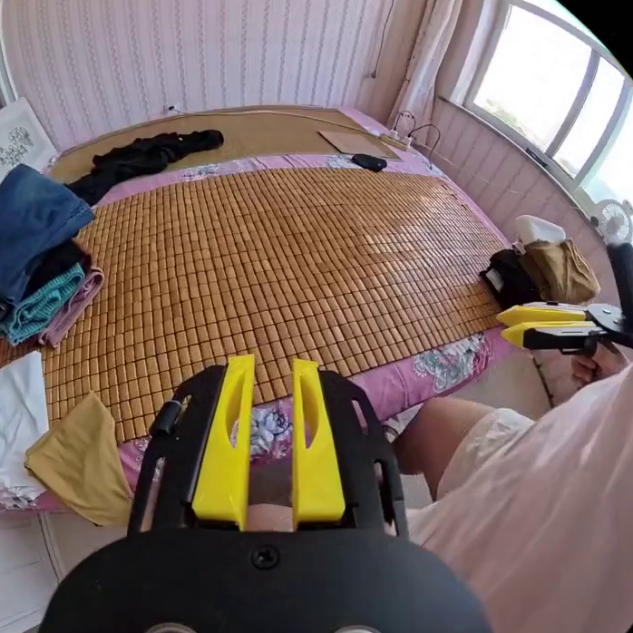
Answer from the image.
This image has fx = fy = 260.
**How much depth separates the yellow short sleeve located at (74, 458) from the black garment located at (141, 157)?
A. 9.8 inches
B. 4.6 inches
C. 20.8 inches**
C

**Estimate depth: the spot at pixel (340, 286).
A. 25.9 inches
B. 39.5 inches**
A

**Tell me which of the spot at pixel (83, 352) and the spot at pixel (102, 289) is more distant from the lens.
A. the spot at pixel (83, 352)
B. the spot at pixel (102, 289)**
B

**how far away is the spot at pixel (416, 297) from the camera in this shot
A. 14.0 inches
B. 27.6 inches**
B

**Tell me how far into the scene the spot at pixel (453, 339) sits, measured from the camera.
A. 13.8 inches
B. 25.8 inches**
B

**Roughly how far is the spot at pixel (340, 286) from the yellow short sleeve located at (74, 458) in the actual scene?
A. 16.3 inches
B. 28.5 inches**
B

